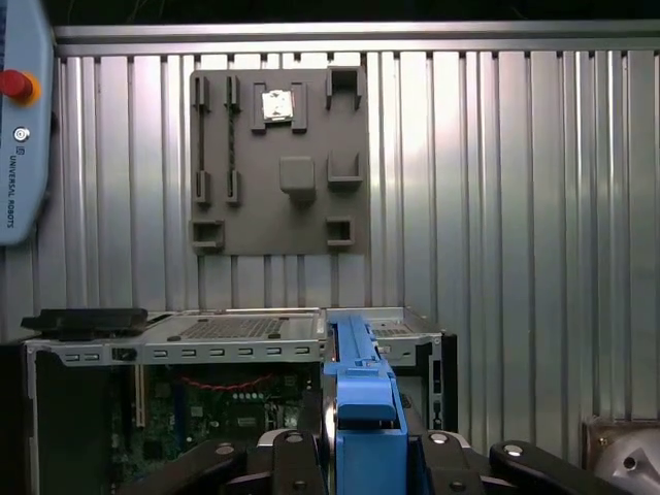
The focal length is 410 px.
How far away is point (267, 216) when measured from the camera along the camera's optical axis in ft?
1.561

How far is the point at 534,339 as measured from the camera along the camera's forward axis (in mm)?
489

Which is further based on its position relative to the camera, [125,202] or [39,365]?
[125,202]

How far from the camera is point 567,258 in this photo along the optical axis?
488mm

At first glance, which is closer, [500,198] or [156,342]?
[156,342]

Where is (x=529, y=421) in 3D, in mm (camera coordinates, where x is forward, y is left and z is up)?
(490, -242, -204)

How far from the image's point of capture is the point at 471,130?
0.485 m

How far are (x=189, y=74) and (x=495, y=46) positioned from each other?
1.200 feet

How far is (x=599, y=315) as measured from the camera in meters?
0.490

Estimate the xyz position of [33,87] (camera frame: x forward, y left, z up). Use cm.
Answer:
(44.1, 32.4, 18.1)

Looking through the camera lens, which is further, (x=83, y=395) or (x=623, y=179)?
(x=623, y=179)

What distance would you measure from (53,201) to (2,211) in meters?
0.049

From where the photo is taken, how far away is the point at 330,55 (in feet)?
1.590

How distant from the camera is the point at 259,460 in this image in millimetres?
105

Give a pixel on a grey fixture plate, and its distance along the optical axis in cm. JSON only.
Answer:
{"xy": [249, 221], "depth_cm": 47.5}

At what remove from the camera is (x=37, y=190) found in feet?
1.456

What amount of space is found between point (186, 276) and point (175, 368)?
10.6 centimetres

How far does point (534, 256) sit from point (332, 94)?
308mm
